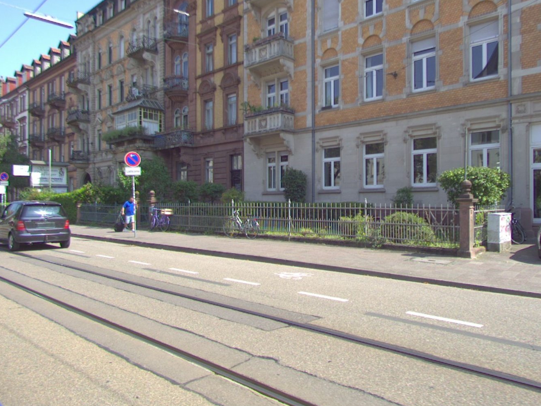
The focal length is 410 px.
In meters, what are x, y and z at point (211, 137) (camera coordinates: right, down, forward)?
(-3.86, -4.22, 27.19)

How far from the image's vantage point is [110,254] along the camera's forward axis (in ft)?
38.4

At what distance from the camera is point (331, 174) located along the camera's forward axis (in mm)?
20366

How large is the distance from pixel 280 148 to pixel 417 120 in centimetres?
808

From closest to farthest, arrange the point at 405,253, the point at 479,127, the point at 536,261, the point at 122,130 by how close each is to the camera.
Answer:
the point at 536,261 < the point at 405,253 < the point at 479,127 < the point at 122,130

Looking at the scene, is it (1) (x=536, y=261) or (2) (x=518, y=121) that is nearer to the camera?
(1) (x=536, y=261)

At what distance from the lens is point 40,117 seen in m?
50.8

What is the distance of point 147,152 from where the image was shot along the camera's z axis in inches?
1193

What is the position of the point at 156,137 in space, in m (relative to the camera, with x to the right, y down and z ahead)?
(-8.25, -4.60, 30.46)

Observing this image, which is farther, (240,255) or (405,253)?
(240,255)

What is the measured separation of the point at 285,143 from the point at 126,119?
15.0 meters

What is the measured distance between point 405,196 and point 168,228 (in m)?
10.7

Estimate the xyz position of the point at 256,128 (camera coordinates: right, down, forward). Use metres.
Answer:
(-0.74, -3.97, 22.43)

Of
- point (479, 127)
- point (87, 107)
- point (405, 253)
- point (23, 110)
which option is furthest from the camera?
point (23, 110)

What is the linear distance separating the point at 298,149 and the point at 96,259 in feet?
42.8

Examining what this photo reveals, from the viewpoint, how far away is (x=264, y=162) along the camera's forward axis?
77.1 ft

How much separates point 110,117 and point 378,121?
2704 cm

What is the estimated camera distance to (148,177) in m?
23.2

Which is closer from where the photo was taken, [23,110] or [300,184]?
[300,184]

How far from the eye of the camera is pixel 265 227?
56.8 feet

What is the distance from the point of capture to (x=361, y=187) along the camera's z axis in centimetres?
1884

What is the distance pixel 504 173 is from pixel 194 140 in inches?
811

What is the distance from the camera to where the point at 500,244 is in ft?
34.0
